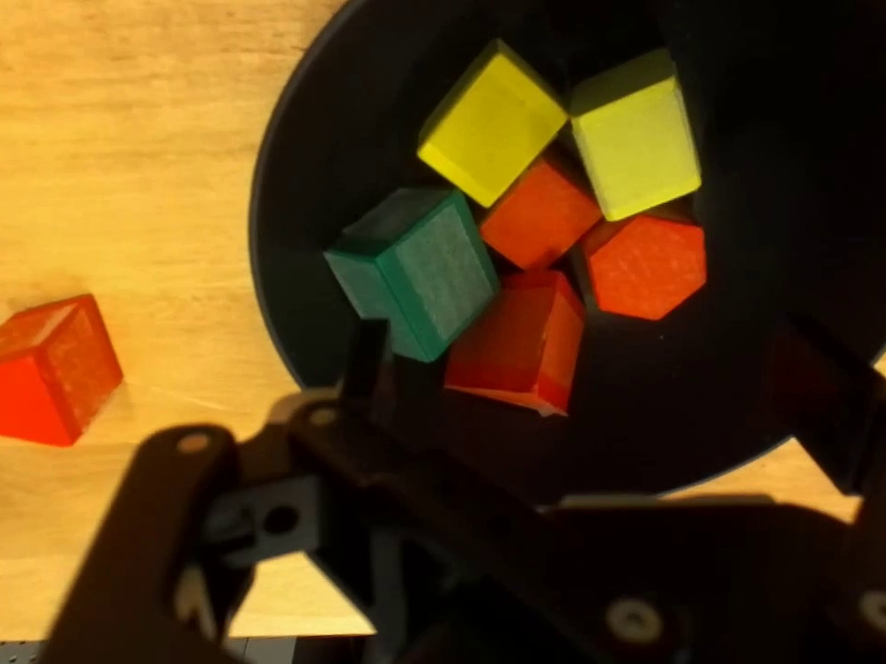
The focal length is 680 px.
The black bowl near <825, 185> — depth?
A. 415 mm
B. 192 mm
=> B.
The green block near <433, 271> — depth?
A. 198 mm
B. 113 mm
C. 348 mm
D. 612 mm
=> A.
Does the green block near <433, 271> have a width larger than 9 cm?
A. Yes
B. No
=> B.
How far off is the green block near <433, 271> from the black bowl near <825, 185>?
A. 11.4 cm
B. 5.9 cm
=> A.
